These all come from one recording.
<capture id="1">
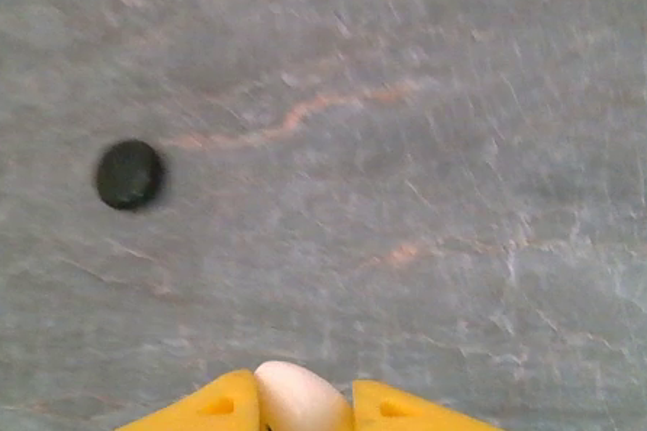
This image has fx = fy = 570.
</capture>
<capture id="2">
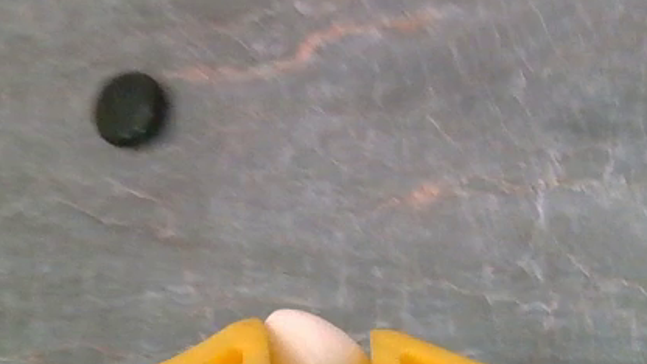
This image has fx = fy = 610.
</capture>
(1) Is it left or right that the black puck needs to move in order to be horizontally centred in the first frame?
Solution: Right
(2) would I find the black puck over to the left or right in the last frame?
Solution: Left
